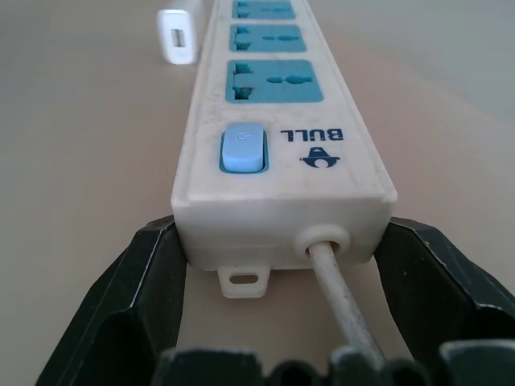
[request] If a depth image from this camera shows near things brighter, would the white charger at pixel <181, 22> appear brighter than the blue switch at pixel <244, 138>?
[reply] No.
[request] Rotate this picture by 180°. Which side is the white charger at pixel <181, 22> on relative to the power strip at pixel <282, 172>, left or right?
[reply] Right.
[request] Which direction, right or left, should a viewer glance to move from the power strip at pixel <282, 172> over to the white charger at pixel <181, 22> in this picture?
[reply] Left.
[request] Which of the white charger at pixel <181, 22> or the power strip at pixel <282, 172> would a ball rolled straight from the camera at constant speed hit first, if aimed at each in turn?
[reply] The power strip.
